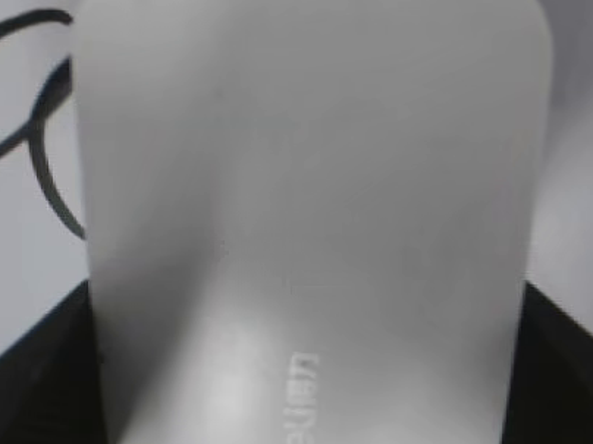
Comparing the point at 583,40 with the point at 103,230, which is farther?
the point at 583,40

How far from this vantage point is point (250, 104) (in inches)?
3.69

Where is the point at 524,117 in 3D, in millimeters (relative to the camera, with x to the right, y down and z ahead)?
(30, -14, 93)

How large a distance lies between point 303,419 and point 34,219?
0.305ft

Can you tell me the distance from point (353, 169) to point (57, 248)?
0.339 ft

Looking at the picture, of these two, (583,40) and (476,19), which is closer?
(476,19)

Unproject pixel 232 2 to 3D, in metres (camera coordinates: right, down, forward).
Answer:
(-0.008, -0.028, 0.089)

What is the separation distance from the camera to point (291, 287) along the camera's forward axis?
0.339ft

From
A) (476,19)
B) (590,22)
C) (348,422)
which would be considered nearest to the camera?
(476,19)

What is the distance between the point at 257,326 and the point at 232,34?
1.65 inches

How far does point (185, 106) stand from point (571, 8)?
3.34 inches

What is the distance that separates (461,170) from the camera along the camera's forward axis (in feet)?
0.313

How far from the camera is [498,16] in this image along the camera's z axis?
0.088 metres

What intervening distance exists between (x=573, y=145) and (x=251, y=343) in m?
0.085

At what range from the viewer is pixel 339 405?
110 mm

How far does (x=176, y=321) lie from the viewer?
10.6 cm

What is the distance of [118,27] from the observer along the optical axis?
9.1cm

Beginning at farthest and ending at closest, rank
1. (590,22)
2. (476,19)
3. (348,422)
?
(590,22) > (348,422) > (476,19)

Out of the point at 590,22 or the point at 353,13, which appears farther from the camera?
the point at 590,22

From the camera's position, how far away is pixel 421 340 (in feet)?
0.346

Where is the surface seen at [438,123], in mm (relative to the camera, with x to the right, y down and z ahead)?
(19, -13, 93)

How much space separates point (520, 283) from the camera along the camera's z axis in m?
0.102
